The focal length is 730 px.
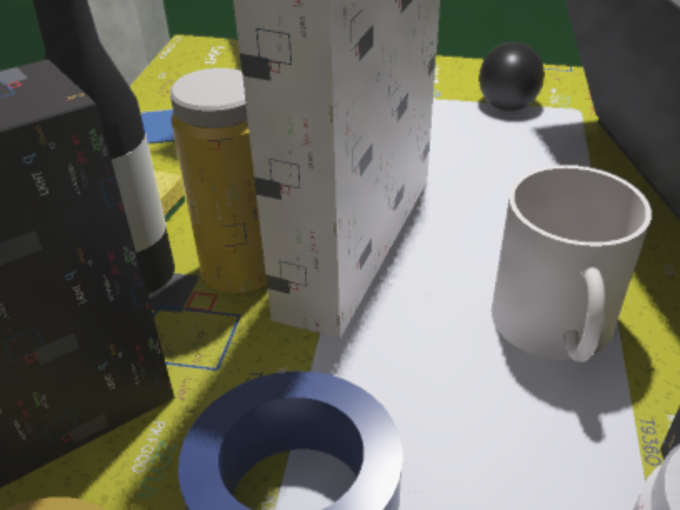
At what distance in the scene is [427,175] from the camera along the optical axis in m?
0.662

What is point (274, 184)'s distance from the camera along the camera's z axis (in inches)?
17.72

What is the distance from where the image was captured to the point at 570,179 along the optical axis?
1.644 feet

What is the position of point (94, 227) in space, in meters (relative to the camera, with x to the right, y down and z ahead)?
(-0.122, -0.013, 0.377)

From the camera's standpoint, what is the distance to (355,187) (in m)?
0.470

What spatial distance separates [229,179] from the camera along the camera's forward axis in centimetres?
48.4

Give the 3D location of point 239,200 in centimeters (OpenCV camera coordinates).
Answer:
(-6.6, -3.5, 49.6)

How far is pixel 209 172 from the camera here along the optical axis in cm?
48.1

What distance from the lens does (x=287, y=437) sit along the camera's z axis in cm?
43.0

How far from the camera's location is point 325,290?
1.602 ft

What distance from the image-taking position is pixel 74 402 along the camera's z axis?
42.5 cm

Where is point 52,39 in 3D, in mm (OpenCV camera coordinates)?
(-165, -124, 447)
